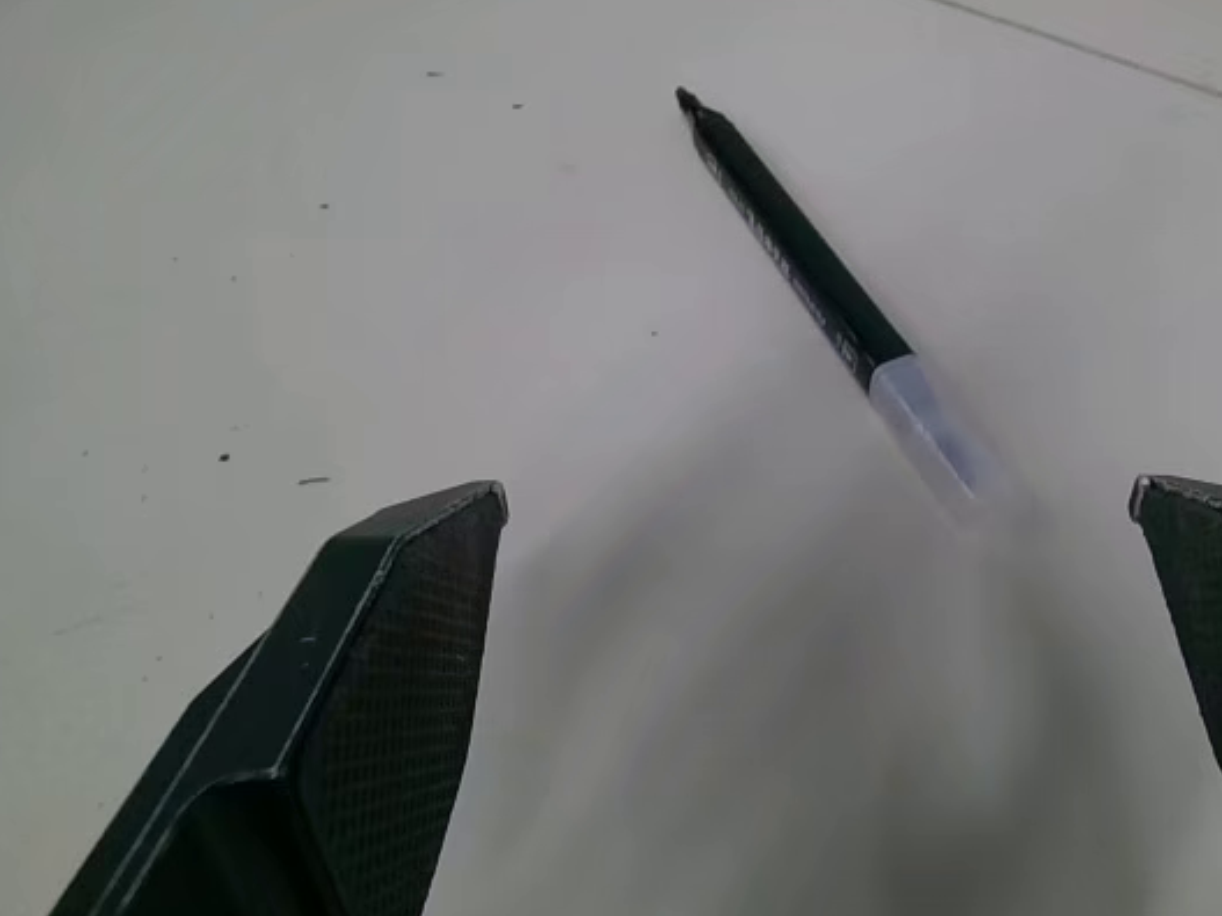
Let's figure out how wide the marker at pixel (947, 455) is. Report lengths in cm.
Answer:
1.0cm.
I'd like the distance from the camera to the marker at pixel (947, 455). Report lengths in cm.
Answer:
14.9cm.
